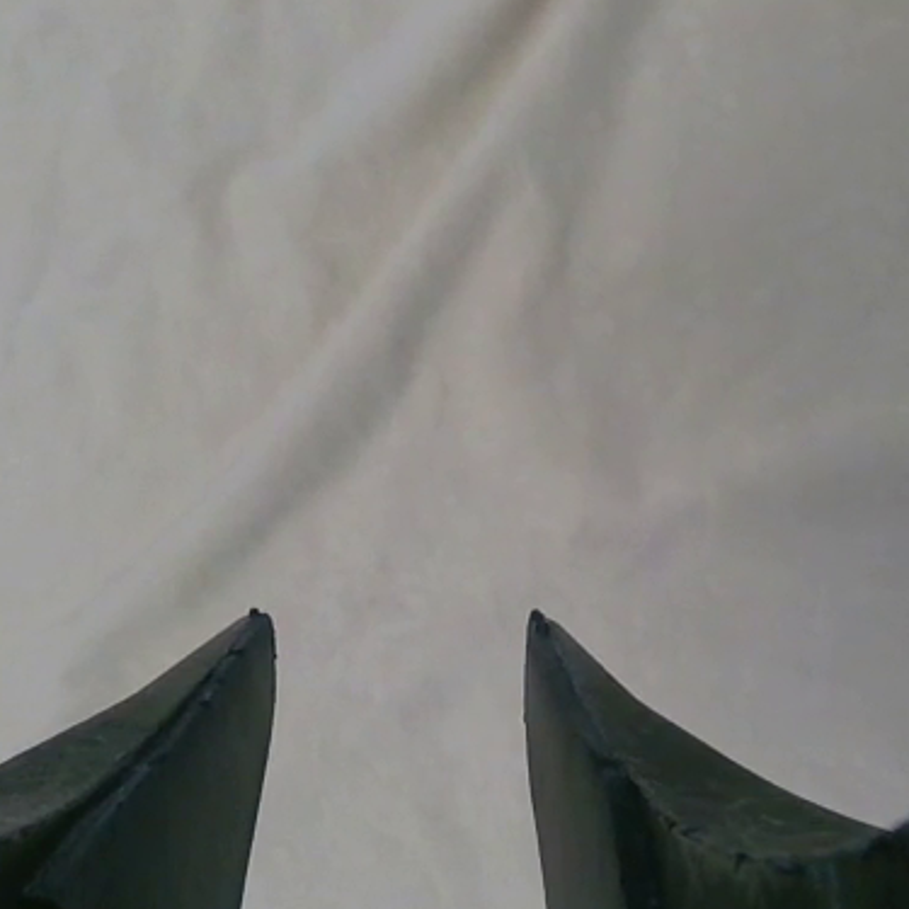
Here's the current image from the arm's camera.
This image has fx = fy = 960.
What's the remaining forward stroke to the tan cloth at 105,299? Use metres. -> 0.144m
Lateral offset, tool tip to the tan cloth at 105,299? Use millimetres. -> 90mm to the left
